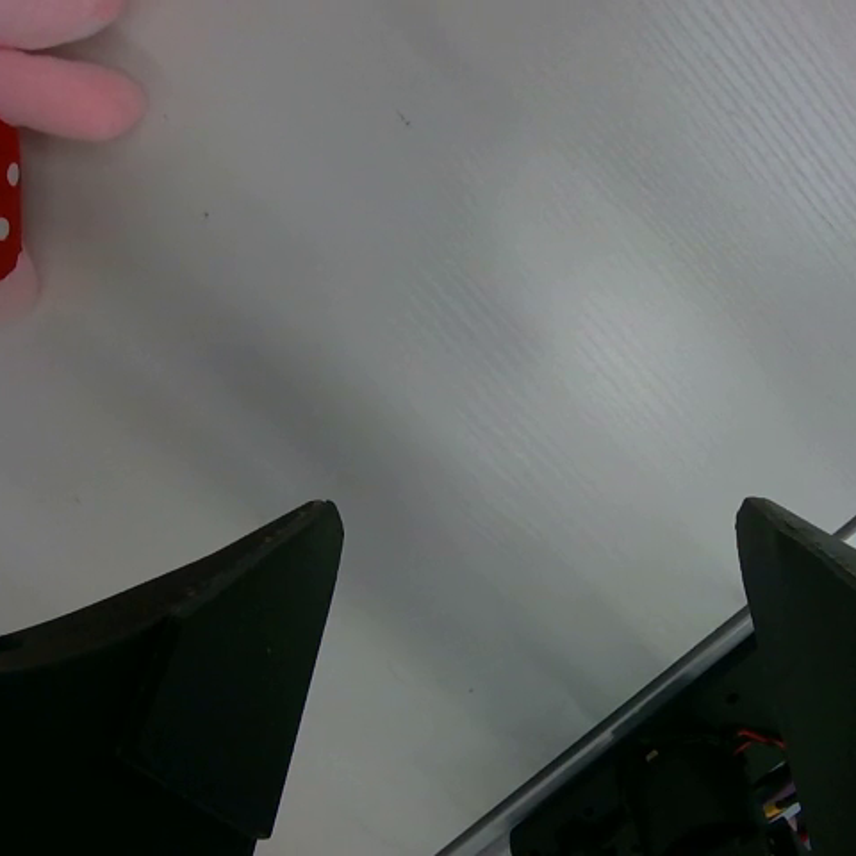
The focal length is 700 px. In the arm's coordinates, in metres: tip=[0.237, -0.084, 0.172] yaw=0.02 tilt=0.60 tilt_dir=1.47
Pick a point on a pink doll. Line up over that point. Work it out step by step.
Pink doll: at (9, 88)
Where the gripper would land: (510, 373)
Gap right in the picture ~ -0.156 m
Gap up in the picture ~ 0.103 m
Picture right, in the arm's axes = (cos(yaw), sin(yaw)) = (cos(0.02), sin(0.02)) = (1.000, 0.020)
Picture up, in the arm's axes = (-sin(yaw), cos(yaw)) = (-0.020, 1.000)
Move = gap right * picture right + gap up * picture up = -0.156 * (1.000, 0.020) + 0.103 * (-0.020, 1.000) = (-0.158, 0.100) m
Goal = tip + move = (0.237, -0.084) + (-0.158, 0.100) = (0.079, 0.016) m
Length of the move = sqrt((-0.158)**2 + 0.100**2) = 0.187 m
Lined up before the move (within 0.02 m)? 0.187 >= 0.02, so no
